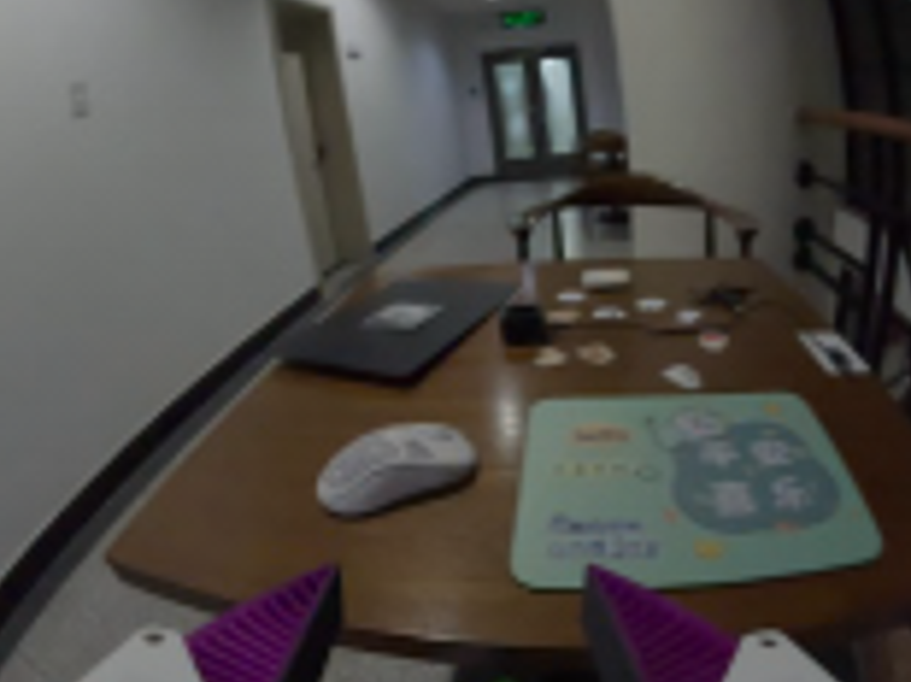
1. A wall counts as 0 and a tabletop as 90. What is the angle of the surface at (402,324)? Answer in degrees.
89°
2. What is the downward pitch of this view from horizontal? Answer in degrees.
23°
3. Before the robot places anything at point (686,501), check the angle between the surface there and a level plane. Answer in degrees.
0°
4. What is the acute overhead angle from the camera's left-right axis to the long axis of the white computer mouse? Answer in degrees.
20°
